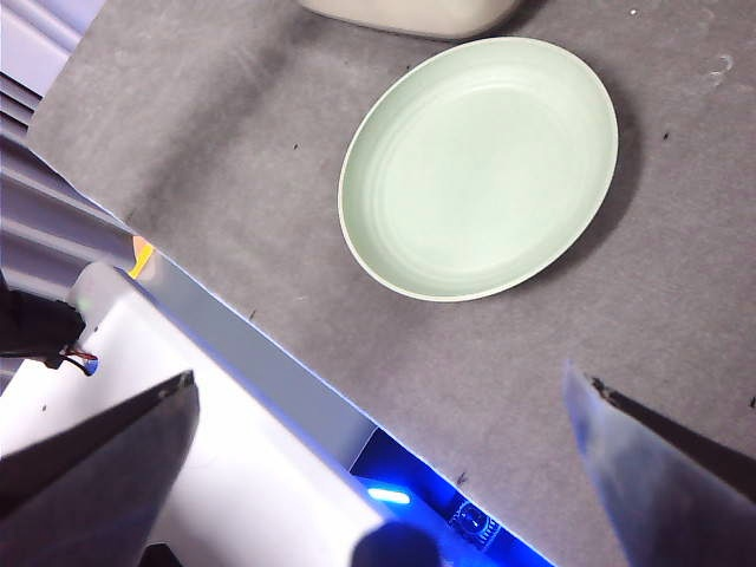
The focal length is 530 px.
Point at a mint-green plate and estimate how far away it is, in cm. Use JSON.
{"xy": [478, 165], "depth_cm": 38.8}
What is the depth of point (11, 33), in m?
1.206
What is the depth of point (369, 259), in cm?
38.4
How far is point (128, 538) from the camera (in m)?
0.099
